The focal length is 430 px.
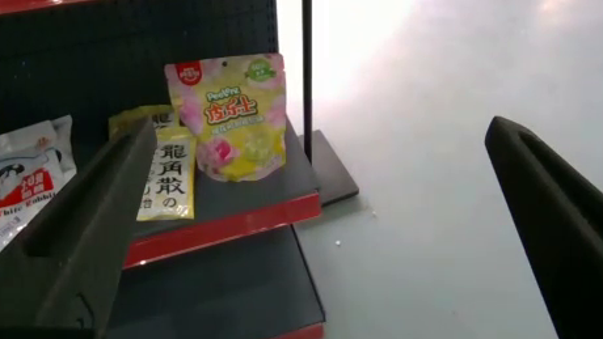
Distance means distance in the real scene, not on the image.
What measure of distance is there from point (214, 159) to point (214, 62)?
0.517 feet

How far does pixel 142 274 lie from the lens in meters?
1.054

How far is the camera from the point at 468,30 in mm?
2002

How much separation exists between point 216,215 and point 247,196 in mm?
58

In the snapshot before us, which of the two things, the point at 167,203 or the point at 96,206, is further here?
the point at 167,203

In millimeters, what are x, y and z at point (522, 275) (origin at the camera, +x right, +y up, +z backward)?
(617, -296, -1238)

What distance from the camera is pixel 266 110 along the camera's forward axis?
65.0 cm

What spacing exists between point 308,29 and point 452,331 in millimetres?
844

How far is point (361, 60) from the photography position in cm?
181.9

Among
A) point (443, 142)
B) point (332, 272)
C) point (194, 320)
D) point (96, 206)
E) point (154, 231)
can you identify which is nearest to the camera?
point (96, 206)

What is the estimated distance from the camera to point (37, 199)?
649mm

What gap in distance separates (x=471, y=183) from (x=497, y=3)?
122.6 centimetres

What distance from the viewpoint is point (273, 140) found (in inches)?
27.20

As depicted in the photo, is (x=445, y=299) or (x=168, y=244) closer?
(x=168, y=244)

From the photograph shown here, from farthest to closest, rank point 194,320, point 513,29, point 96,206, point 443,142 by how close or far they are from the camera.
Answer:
point 513,29, point 443,142, point 194,320, point 96,206

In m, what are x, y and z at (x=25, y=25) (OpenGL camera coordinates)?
(-0.443, 0.231, -0.661)

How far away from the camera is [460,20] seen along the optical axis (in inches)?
80.79

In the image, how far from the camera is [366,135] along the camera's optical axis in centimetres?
154.6

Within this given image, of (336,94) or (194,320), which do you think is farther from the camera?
(336,94)

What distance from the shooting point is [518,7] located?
2142 millimetres

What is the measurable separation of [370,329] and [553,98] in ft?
4.106

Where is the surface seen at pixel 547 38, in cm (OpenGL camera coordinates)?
(113.8, 60.9, -199.5)

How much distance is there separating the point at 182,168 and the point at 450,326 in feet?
2.708
